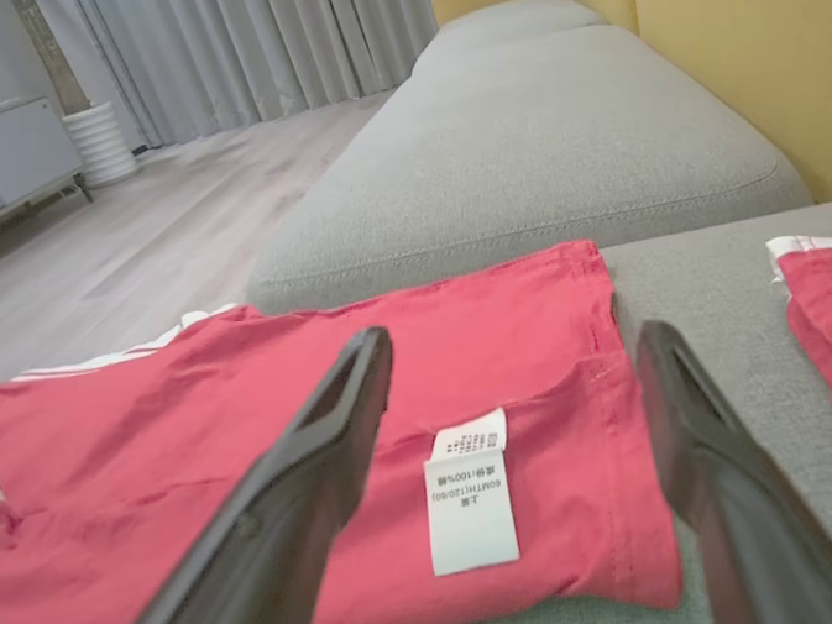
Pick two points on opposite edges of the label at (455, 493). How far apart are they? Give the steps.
Real size ≈ 2.6 cm
Opposite edges: (427, 496), (507, 488)
Apparent size = √((507 - 427)² + (496 - 488)²) = 80 px
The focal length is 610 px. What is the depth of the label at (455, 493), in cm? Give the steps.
Depth = focal length · real size / apparent size = 610 · 2.6 / 80 = 19.8 cm
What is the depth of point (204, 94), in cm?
355.1
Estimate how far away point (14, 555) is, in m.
0.227
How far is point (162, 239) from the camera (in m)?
1.964
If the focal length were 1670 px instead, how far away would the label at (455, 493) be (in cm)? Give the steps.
Depth = focal length · real size / apparent size = 1670 · 2.6 / 80 = 54.3 cm
